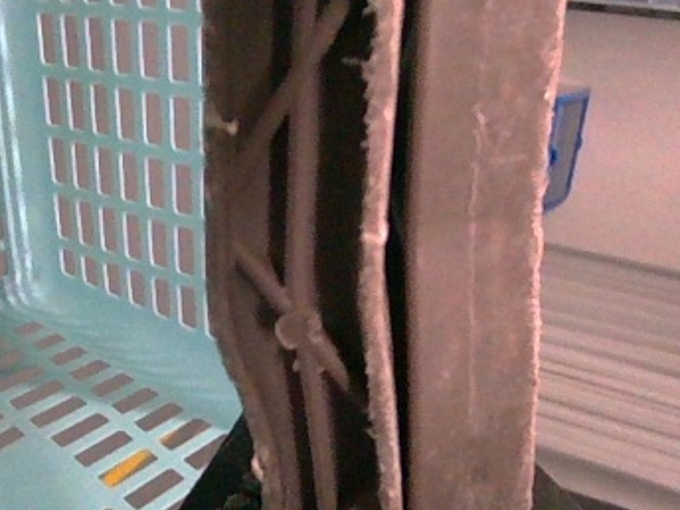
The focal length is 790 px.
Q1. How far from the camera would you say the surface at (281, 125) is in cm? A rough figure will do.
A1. 8 cm

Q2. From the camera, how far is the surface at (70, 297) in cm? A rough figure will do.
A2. 37 cm

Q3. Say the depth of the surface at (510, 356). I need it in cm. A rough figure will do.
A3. 7 cm

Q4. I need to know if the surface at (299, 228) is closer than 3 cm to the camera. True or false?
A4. False

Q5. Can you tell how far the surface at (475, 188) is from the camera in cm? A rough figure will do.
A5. 7 cm

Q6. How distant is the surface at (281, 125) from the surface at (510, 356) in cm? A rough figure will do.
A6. 3 cm

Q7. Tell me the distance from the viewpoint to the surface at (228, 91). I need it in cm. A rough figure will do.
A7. 8 cm

